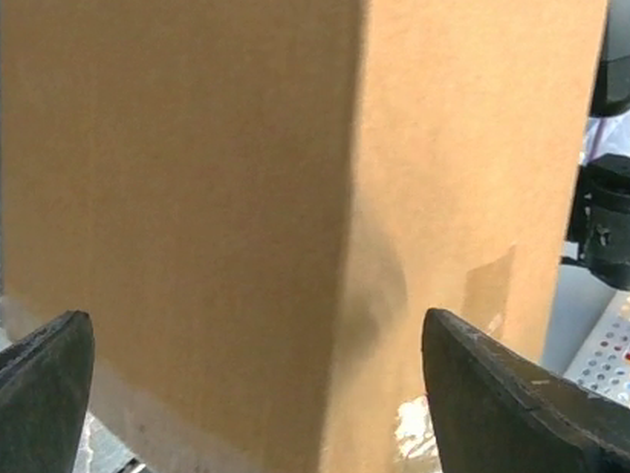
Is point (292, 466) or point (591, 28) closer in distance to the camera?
point (292, 466)

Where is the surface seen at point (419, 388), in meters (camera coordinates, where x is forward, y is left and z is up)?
(0.168, -0.026, -0.038)

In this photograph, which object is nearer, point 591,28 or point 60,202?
point 591,28

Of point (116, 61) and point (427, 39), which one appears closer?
point (427, 39)

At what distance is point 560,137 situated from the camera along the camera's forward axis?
0.20m

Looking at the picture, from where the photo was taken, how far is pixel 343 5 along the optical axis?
0.13 metres

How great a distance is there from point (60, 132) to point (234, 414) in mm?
119

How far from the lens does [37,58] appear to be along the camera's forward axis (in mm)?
231

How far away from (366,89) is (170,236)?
74mm

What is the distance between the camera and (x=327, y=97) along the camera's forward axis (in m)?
0.14

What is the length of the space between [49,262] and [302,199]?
137mm

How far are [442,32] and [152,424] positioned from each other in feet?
0.45

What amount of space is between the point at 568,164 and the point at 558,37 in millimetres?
41

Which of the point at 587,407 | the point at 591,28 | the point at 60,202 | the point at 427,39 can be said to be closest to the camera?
the point at 587,407

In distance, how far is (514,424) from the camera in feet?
0.31

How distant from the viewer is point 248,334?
0.525ft

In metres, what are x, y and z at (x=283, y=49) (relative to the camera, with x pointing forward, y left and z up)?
(0.144, 0.007, 0.041)

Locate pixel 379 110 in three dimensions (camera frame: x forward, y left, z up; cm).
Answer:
(13.9, -1.3, 2.6)

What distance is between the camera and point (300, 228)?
0.15 meters

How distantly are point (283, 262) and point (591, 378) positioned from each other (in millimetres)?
704

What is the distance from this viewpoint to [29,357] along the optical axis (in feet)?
0.35

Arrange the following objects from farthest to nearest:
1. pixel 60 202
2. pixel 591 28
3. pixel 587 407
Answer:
1. pixel 60 202
2. pixel 591 28
3. pixel 587 407

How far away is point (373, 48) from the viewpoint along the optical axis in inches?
5.24
